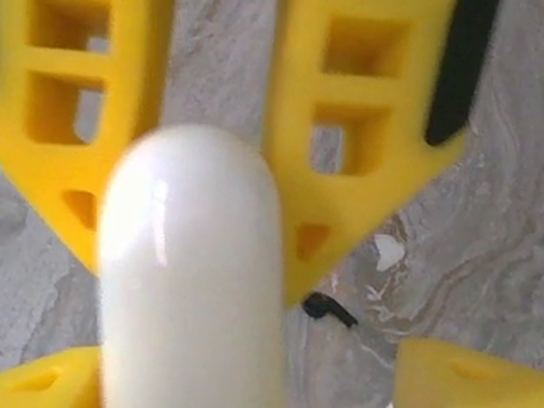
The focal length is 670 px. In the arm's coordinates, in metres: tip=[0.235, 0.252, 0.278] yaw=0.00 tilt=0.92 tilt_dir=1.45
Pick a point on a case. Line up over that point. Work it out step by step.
Case: pixel (192, 330)
Going straight down, the gripper lands at: (256, 376)
Error right in the picture ≈ -0.011 m
Error up in the picture ≈ 0.002 m
Picture right, in the arm's axes = (cos(yaw), sin(yaw)) = (cos(0.00), sin(0.00)) = (1.000, 0.000)
Picture up, in the arm's axes = (-sin(yaw), cos(yaw)) = (0.000, 1.000)
Move = error right * picture right + error up * picture up = -0.011 * (1.000, 0.000) + 0.002 * (0.000, 1.000) = (-0.011, 0.002) m
Goal = tip + move = (0.235, 0.252) + (-0.011, 0.002) = (0.224, 0.254) m
Length of the move = sqrt((-0.011)^2 + 0.002^2) = 0.011 m
Lined up already (within 0.02 m)? 0.011 < 0.02, so yes
